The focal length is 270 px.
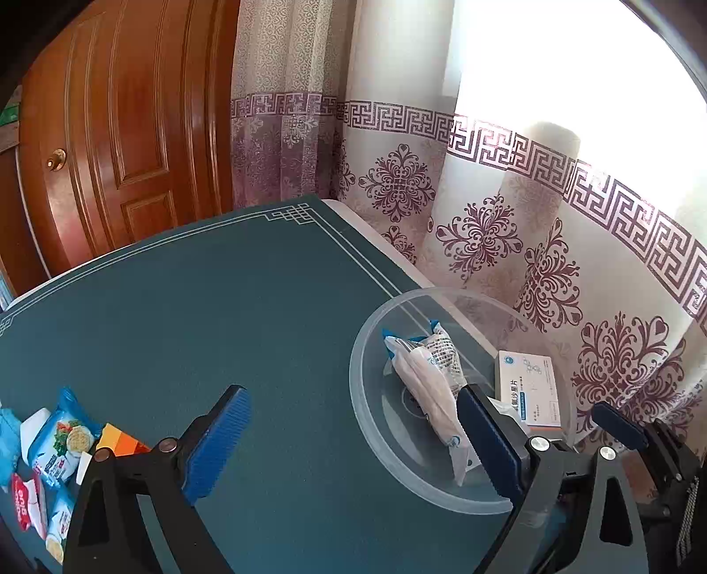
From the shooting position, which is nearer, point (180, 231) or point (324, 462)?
point (324, 462)

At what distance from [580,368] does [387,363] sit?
19.8 centimetres

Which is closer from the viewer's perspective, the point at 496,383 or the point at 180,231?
the point at 496,383

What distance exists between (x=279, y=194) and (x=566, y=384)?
1.819ft

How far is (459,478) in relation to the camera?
0.158 meters

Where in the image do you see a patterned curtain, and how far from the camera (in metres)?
[553, 265], 0.223 metres

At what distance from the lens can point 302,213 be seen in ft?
1.425

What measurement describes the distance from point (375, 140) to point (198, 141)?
0.641 m

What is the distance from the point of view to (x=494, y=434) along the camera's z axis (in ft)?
0.243

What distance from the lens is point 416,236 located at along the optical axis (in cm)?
48.3

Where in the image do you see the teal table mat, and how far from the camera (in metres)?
[221, 309], 0.267 metres

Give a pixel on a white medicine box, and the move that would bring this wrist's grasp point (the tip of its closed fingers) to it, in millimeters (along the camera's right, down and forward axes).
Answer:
(528, 389), offset (157, 37, 74)

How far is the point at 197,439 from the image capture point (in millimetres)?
69

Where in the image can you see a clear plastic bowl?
(376, 446)

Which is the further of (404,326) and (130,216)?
(130,216)

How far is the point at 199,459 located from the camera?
0.212ft

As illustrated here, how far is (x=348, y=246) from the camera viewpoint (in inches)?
14.77

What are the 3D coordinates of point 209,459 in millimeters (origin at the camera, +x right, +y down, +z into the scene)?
(-48, 49, 70)

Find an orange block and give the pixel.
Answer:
(117, 442)

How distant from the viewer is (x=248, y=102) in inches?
14.00

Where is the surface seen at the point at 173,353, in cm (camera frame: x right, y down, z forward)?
(-17.7, 4.1, 22.0)

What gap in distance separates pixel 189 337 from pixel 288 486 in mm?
171
